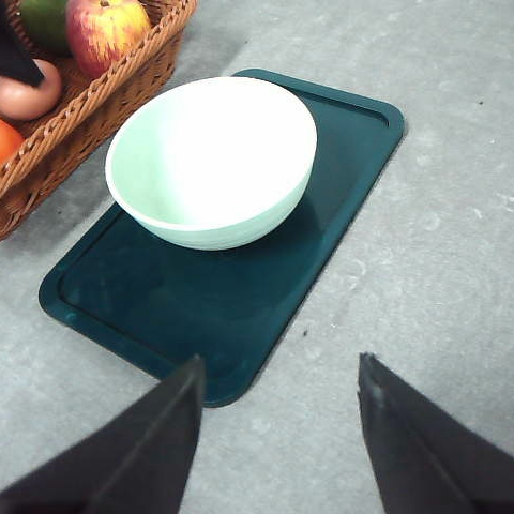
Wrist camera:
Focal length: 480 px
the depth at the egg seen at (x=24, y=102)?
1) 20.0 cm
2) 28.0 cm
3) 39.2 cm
3) 39.2 cm
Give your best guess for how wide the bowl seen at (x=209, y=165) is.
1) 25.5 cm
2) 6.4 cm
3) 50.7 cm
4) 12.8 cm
4) 12.8 cm
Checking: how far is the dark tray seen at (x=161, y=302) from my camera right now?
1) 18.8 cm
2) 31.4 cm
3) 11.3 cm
2) 31.4 cm
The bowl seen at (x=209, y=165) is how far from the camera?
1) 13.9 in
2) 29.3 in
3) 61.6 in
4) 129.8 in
1) 13.9 in
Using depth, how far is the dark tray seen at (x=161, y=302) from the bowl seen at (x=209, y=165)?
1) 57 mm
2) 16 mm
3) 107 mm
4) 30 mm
3) 107 mm
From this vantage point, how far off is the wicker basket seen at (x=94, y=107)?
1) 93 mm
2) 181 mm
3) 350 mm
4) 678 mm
3) 350 mm
